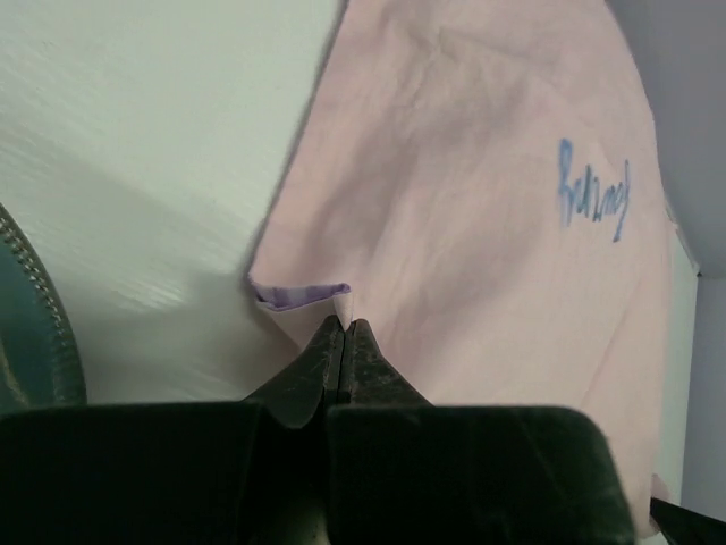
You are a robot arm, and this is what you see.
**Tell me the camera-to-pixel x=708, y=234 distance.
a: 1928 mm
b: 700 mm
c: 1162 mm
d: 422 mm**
b

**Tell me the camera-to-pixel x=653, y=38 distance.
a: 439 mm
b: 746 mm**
a

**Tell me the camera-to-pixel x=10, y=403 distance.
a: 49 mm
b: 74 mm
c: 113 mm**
c

